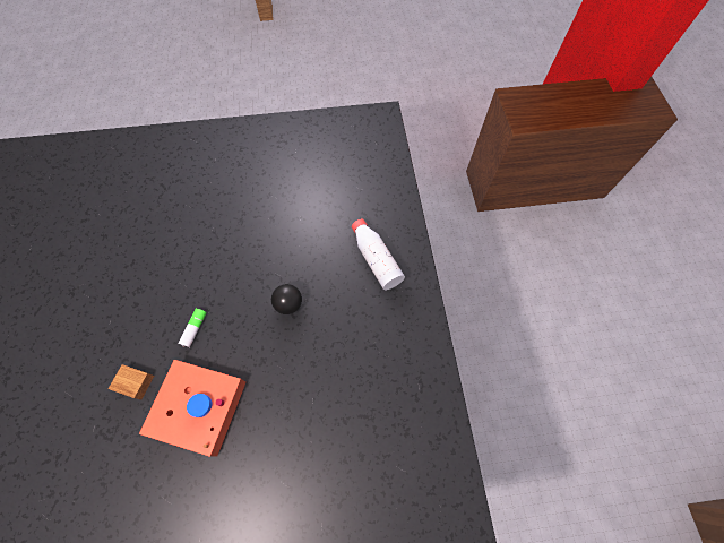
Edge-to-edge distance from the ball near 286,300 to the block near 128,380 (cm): 23.9
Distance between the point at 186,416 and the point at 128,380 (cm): 12.9
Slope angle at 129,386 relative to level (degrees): 0
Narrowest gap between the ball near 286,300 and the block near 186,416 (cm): 13.1
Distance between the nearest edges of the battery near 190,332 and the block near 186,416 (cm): 2.8
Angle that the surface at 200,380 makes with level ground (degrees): 0
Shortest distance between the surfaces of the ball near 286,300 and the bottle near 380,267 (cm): 14.2
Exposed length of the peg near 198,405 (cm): 1.2
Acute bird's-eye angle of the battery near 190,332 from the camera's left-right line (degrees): 73
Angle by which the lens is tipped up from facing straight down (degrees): 25
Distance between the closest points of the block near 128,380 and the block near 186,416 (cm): 3.9
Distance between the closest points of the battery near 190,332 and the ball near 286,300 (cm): 12.8
